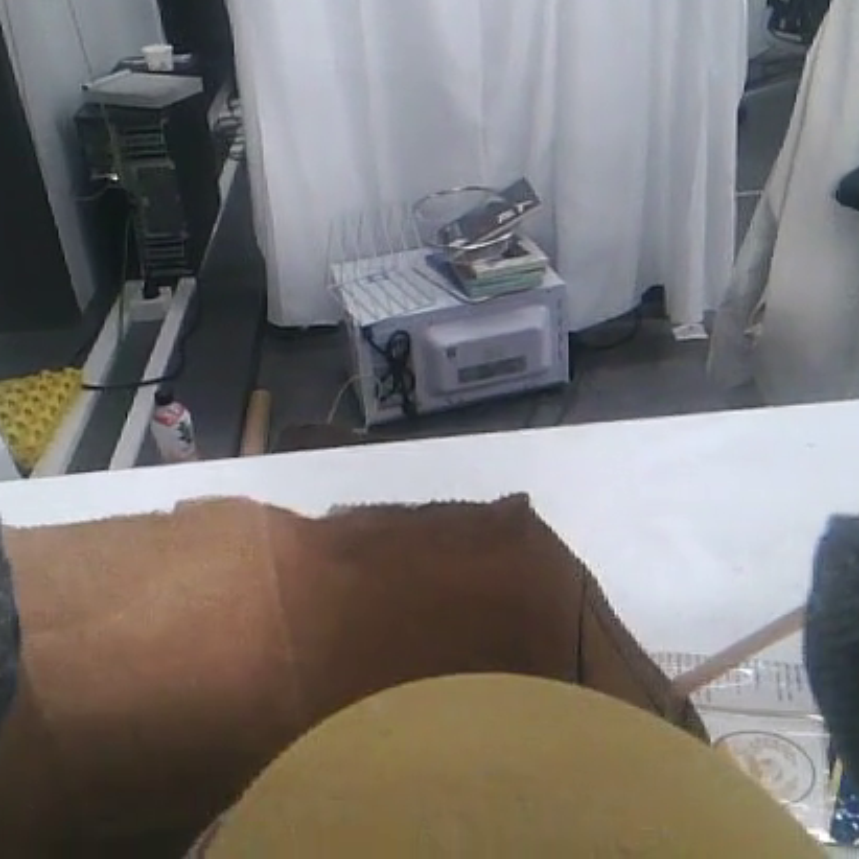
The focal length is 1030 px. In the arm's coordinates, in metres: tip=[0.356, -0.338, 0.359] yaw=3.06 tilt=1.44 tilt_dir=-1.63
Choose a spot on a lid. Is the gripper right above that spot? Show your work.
Lid: pixel (511, 776)
Going straight down, the gripper lands at: (462, 807)
Error right in the picture ≈ 0.007 m
Error up in the picture ≈ 0.005 m
Picture right, in the arm's axes = (cos(yaw), sin(yaw)) = (cos(3.06), sin(3.06)) = (-0.997, 0.082)
Picture up, in the arm's axes = (-sin(yaw), cos(yaw)) = (-0.082, -0.997)
Move = error right × picture right + error up × picture up = 0.007 × (-0.997, 0.082) + 0.005 × (-0.082, -0.997) = (-0.007, -0.004) m
Target = tip + move = (0.356, -0.338) + (-0.007, -0.004) = (0.349, -0.342) m
Length of the move = √((-0.007)² + (-0.004)²) = 0.008 m
Lined up (within 0.02 m)? 0.008 < 0.02, so yes
